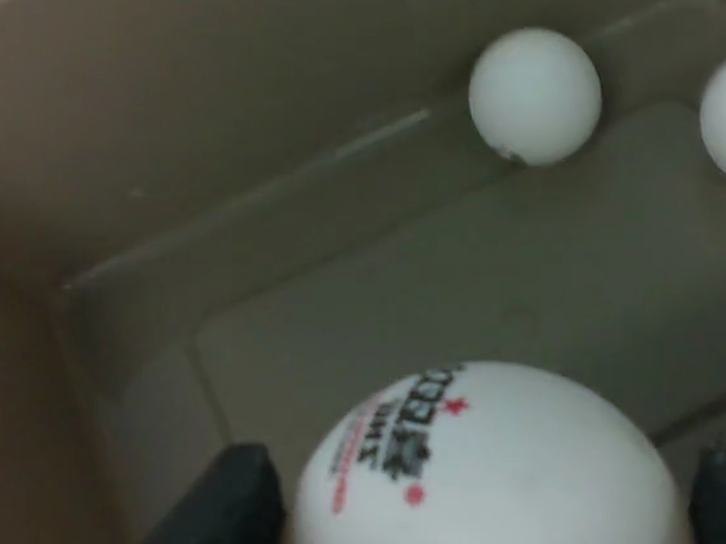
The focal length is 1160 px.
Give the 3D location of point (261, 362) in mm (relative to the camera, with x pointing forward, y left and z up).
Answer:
(342, 29, -26)

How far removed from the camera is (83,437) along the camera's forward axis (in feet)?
1.10

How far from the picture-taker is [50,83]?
335 mm

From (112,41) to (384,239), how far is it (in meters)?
0.10

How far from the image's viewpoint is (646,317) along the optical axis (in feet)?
1.08

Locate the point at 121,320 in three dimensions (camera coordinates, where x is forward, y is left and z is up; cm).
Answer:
(35.8, 7.2, -1.4)

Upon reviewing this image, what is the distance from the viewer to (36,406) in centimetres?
32.9

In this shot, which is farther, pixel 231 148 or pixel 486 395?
pixel 231 148

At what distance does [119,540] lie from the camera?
1.044ft

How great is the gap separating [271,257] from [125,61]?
0.07 metres

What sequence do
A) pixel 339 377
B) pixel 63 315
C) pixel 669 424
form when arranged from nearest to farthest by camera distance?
pixel 669 424
pixel 339 377
pixel 63 315

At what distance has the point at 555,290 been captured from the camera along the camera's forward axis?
1.113 ft

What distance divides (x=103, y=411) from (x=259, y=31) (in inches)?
4.72

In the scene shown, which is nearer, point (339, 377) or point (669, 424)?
point (669, 424)

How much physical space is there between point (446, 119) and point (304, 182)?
0.05m

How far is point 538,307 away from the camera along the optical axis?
1.105 ft

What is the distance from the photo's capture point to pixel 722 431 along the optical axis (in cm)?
30.7

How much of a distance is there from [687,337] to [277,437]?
0.12m

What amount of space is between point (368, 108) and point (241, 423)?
11.6 centimetres

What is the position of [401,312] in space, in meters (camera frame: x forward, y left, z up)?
(0.343, -0.011, -0.012)

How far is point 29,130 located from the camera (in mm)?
342

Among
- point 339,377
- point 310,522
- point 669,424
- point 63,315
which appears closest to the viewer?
point 310,522

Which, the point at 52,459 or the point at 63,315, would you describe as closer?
the point at 52,459
